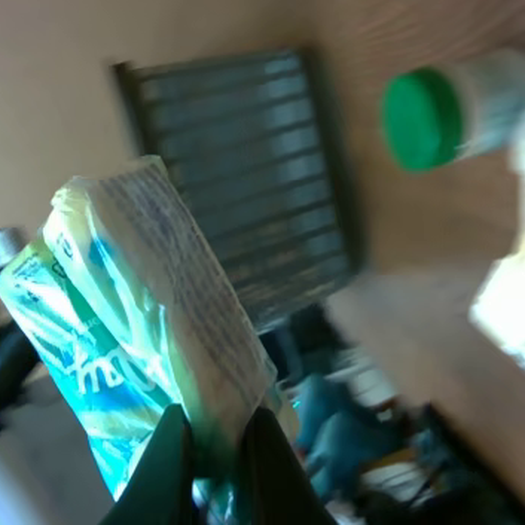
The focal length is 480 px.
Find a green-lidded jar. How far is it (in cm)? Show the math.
Location: (452, 103)
Opposite edges: (450, 65), (478, 153)
Size in pixels = √((478 - 450)² + (153 - 65)²) = 92 px
Physical size ≈ 5.9 cm
Depth = focal length × physical size / size in pixels = 480 × 5.9 / 92 = 30.8 cm
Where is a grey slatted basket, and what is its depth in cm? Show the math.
Location: (231, 115)
Opposite edges: (214, 58), (293, 311)
Size in pixels = √((293 - 214)² + (311 - 58)²) = 265 px
Physical size ≈ 35.1 cm
Depth = focal length × physical size / size in pixels = 480 × 35.1 / 265 = 63.6 cm
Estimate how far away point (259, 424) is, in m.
0.082
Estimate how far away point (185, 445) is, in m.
0.074
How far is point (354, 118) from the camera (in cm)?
60.3
